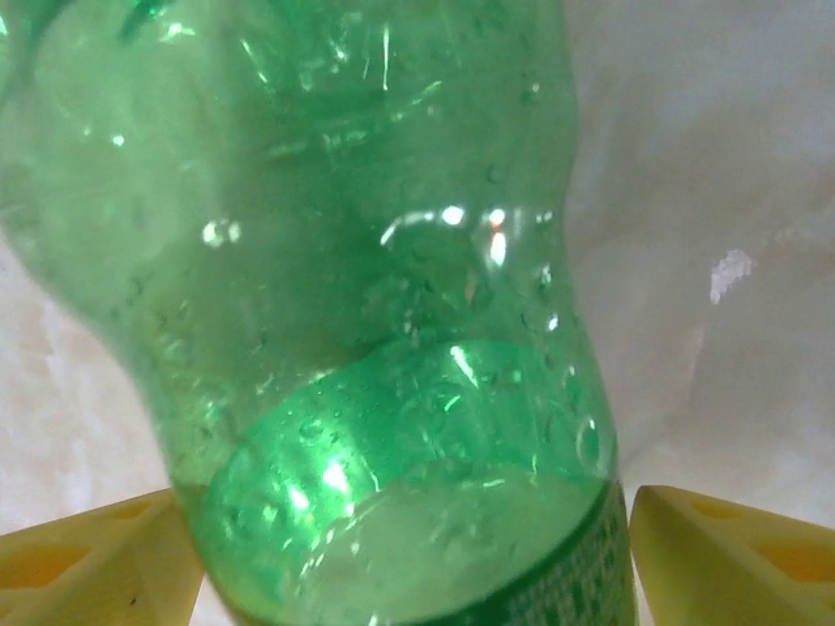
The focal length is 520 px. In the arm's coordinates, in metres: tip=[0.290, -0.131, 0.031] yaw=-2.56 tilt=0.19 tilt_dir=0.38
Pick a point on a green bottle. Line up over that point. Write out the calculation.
Green bottle: at (291, 201)
Going straight down, the gripper lands at: (440, 433)
Offset right in the image ≈ -0.027 m
Offset up in the image ≈ 0.051 m
Image right, in the arm's axes = (cos(yaw), sin(yaw)) = (cos(-2.56), sin(-2.56)) = (-0.836, -0.549)
Image up, in the arm's axes = (-sin(yaw), cos(yaw)) = (0.549, -0.836)
Move = offset right × image right + offset up × image up = -0.027 × (-0.836, -0.549) + 0.051 × (0.549, -0.836) = (0.051, -0.028) m
Goal = tip + move = (0.290, -0.131) + (0.051, -0.028) = (0.341, -0.159) m
Distance to move = √(0.051² + (-0.028)²) = 0.058 m
Lined up before moving (within 0.02 m)? 0.058 ≥ 0.02, so no
